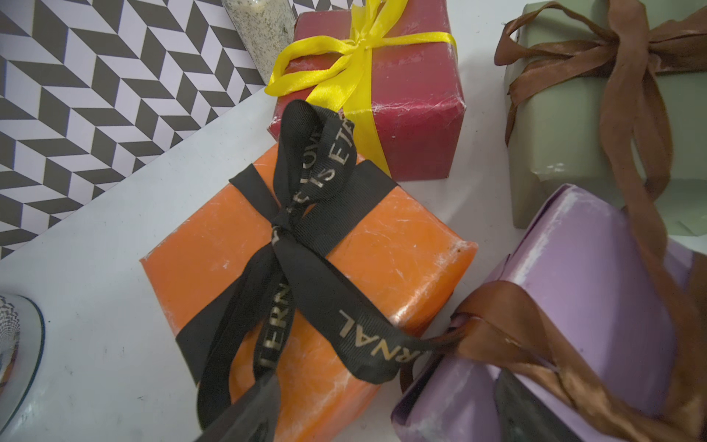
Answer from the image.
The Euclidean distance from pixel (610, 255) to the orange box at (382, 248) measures 10.2 cm.
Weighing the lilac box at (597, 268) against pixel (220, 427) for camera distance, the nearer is pixel (220, 427).
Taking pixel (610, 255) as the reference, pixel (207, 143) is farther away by 19.6 cm.
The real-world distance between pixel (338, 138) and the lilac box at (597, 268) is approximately 13.1 cm.
